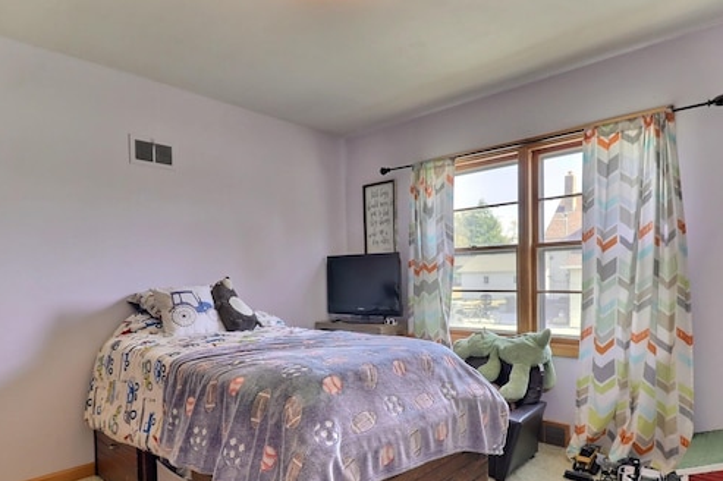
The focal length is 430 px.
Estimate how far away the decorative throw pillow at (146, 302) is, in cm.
275.0
